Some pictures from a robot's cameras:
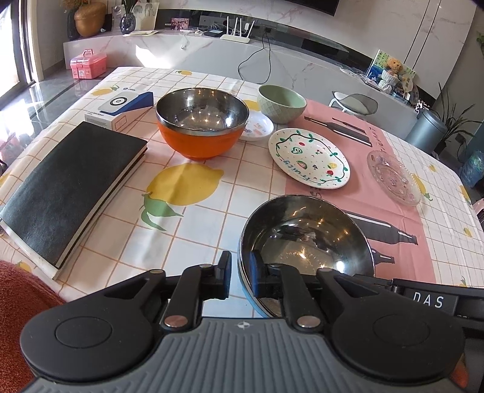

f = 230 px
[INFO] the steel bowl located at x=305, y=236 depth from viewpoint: 0.204 metres
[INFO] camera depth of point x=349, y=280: 0.085 metres
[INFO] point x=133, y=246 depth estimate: 0.213 metres
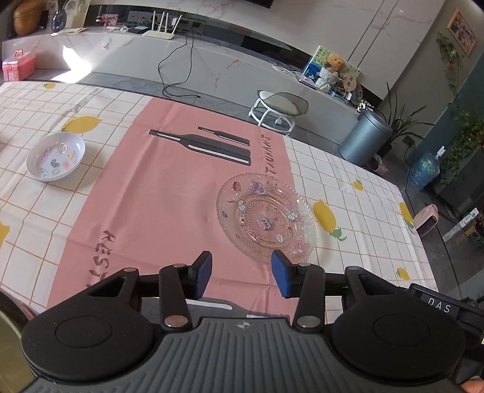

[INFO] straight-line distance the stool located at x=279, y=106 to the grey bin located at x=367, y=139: 0.675 metres
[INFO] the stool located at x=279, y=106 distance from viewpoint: 1.099 metres
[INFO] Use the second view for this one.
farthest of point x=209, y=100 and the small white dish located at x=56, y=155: Point x=209, y=100
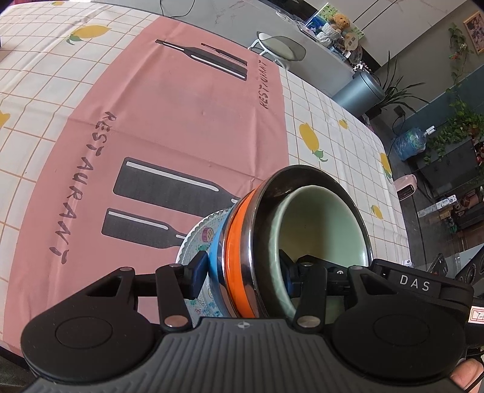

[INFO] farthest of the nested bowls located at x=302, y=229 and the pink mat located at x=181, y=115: The pink mat
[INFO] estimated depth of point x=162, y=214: 0.198 metres
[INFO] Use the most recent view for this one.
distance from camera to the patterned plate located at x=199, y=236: 0.188 metres
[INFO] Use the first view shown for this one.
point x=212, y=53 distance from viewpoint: 1.271 metres
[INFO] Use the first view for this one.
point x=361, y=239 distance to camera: 0.183 metres
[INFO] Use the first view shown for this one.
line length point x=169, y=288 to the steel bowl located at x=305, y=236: 0.148 metres
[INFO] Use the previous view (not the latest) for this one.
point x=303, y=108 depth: 1.116 metres
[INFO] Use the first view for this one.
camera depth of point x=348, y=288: 0.082 metres
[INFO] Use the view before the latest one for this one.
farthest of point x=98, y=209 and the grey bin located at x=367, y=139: The grey bin located at x=367, y=139
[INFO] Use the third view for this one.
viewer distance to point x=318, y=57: 1.220 metres
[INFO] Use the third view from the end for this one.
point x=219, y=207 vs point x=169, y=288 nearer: Point x=169, y=288
